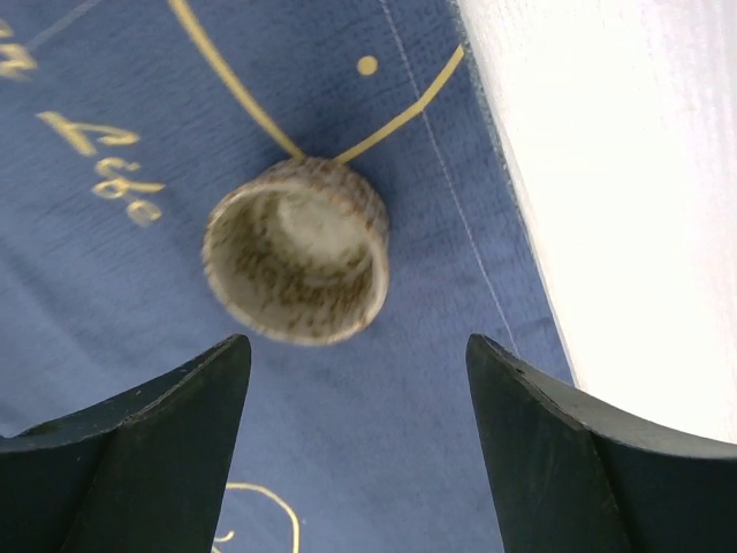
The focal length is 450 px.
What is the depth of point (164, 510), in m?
0.09
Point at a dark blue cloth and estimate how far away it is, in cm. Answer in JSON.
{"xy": [359, 426], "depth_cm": 27.1}
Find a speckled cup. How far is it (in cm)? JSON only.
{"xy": [295, 258], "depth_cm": 20.8}
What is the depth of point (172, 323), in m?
0.25
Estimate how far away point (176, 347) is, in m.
0.26
